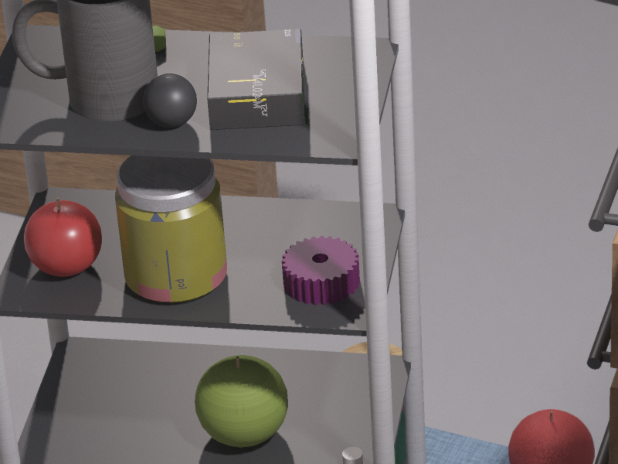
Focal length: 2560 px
distance camera the mug at (97, 53)
187 centimeters
distance camera the point at (100, 243)
200 centimeters
distance camera the point at (27, 203)
417 centimeters
distance camera the box at (256, 80)
188 centimeters
distance camera the jar at (171, 227)
192 centimeters
distance camera the ball at (169, 100)
186 centimeters
